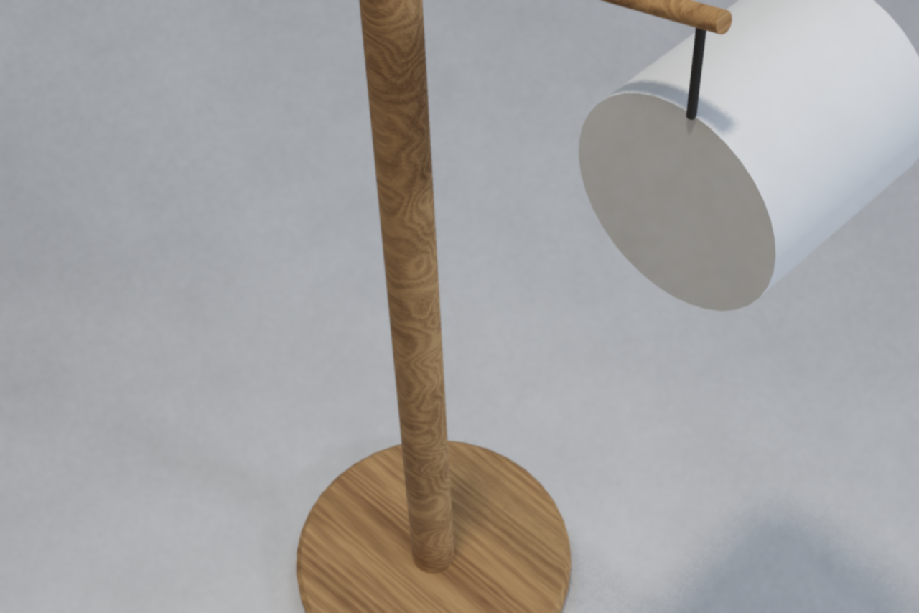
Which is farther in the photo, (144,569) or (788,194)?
(144,569)

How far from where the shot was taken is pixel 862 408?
111.5 centimetres

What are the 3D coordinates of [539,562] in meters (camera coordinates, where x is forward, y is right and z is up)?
(1.045, 0.045, -0.143)

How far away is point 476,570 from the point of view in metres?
1.04

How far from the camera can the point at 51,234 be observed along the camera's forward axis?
120.7 centimetres

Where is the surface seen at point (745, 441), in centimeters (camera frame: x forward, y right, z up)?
(110.4, 16.8, -7.9)

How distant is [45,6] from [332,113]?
0.23 metres

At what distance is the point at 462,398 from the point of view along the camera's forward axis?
112.6 cm

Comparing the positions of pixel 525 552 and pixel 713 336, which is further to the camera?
pixel 713 336

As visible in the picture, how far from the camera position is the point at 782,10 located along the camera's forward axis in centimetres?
64.4

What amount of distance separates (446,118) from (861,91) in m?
0.64

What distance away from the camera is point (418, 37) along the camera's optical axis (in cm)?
70.4

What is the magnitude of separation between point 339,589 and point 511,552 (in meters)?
0.10

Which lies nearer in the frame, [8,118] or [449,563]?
[449,563]

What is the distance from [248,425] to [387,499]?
0.10m

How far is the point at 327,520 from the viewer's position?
1064 millimetres

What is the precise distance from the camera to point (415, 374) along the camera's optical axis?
0.88 metres

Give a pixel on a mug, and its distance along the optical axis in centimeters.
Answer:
(753,146), 60.6 centimeters
